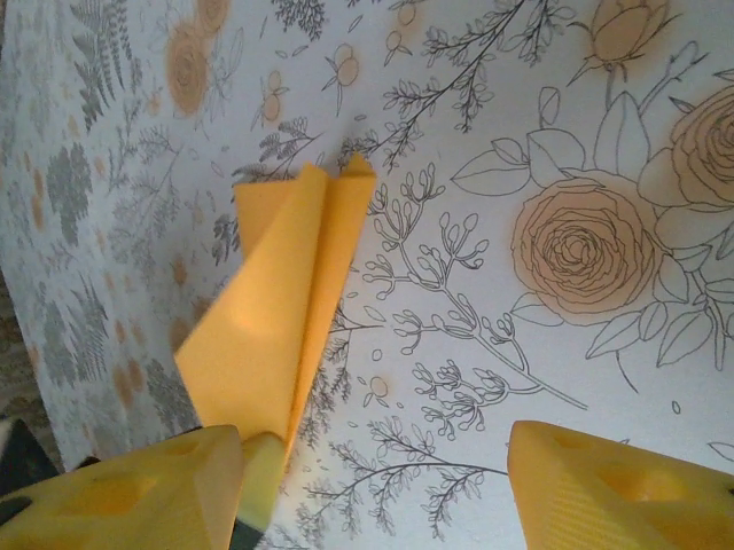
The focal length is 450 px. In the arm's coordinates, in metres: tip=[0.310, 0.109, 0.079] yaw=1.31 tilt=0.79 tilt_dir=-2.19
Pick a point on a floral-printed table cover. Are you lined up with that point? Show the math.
Floral-printed table cover: at (541, 275)
Where the gripper would land if lowered straight down: (518, 356)
Error right in the picture ≈ 0.006 m
Error up in the picture ≈ 0.027 m
Picture right, in the arm's axes = (cos(yaw), sin(yaw)) = (cos(1.31), sin(1.31)) = (0.258, 0.966)
Picture up, in the arm's axes = (-sin(yaw), cos(yaw)) = (-0.966, 0.258)
Move = error right · picture right + error up · picture up = 0.006 · (0.258, 0.966) + 0.027 · (-0.966, 0.258) = (-0.025, 0.013) m
Goal = tip + move = (0.310, 0.109) + (-0.025, 0.013) = (0.285, 0.122) m
Distance to move = √((-0.025)² + 0.013²) = 0.028 m
Lined up (within 0.02 m)? 0.028 ≥ 0.02, so no
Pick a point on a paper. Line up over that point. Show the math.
Paper: at (248, 361)
Where the gripper would land if lowered straight down: (518, 356)
Error right in the picture ≈ -0.096 m
Error up in the picture ≈ -0.015 m
Picture right, in the arm's axes = (cos(yaw), sin(yaw)) = (cos(1.31), sin(1.31)) = (0.258, 0.966)
Picture up, in the arm's axes = (-sin(yaw), cos(yaw)) = (-0.966, 0.258)
Move = error right · picture right + error up · picture up = -0.096 · (0.258, 0.966) + (-0.015) · (-0.966, 0.258) = (-0.010, -0.097) m
Goal = tip + move = (0.310, 0.109) + (-0.010, -0.097) = (0.300, 0.012) m
Distance to move = √((-0.010)² + (-0.097)²) = 0.098 m
Lined up before moving (within 0.02 m)? 0.098 ≥ 0.02, so no
